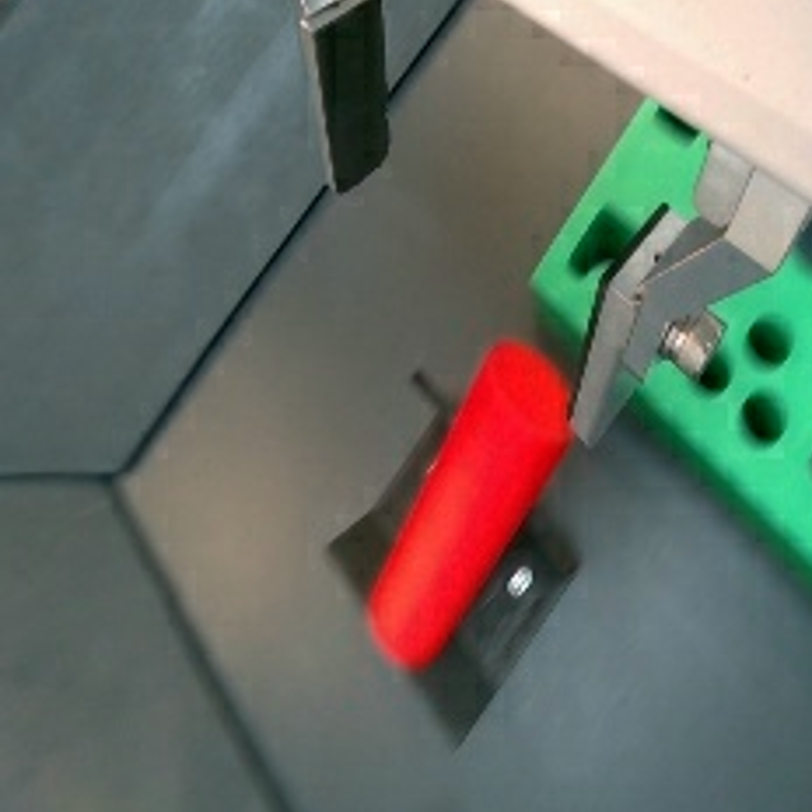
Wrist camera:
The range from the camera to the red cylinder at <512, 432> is 24 cm.
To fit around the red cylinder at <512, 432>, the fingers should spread 5 cm.
